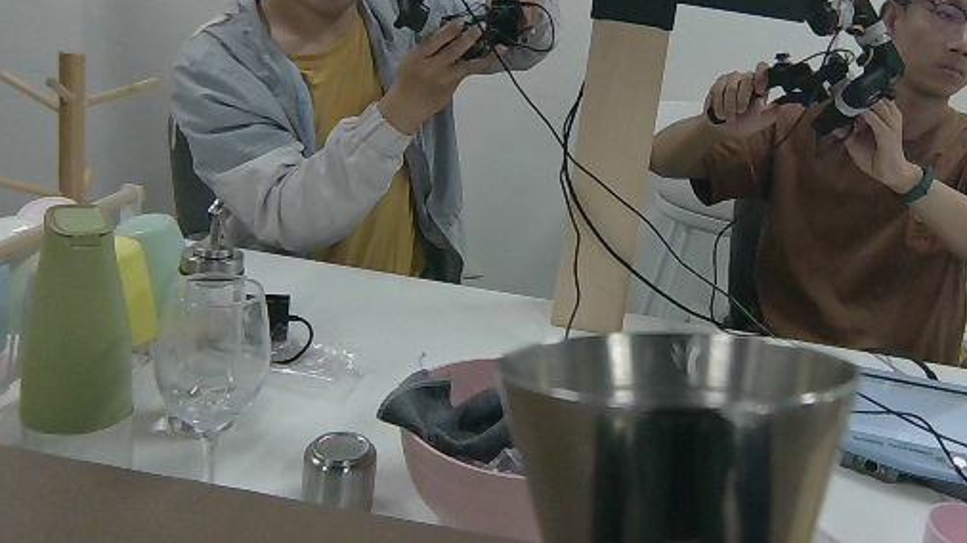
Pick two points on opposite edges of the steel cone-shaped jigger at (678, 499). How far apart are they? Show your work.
Real size ≈ 7.3 cm
Opposite edges: (534, 499), (820, 499)
Size in the image = 820 − 534 = 286 px
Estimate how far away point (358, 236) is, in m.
1.39
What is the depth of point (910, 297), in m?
1.52
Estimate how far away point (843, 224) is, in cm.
154.5
